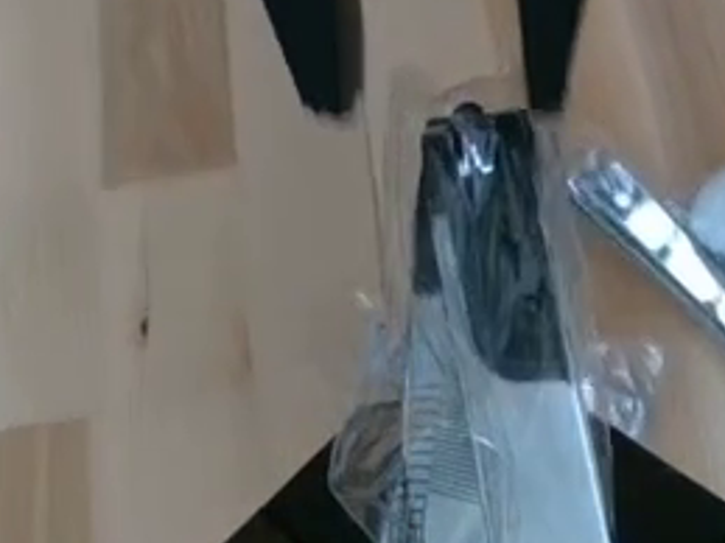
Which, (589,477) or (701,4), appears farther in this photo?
(701,4)

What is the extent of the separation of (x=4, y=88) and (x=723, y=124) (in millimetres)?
240

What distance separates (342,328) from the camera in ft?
0.887

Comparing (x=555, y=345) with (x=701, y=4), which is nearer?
(x=555, y=345)

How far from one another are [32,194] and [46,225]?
0.043 feet

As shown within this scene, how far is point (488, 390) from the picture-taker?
0.288 ft

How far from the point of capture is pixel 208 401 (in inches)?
10.63

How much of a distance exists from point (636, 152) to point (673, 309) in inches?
1.97

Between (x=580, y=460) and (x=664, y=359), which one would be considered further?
(x=664, y=359)

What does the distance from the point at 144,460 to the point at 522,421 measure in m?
0.203

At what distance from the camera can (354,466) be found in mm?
85

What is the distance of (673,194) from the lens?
10.45 inches

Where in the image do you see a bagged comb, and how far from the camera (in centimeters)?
[485, 404], 8.7 centimeters

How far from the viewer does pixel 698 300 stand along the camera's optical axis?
0.244 m

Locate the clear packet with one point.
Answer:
[485,474]

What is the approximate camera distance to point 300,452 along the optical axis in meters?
0.260

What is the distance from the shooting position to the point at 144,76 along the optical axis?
313 mm

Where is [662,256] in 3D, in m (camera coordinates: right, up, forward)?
(0.083, 0.004, 0.250)

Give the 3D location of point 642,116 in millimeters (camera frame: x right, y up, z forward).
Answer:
(86, 48, 276)
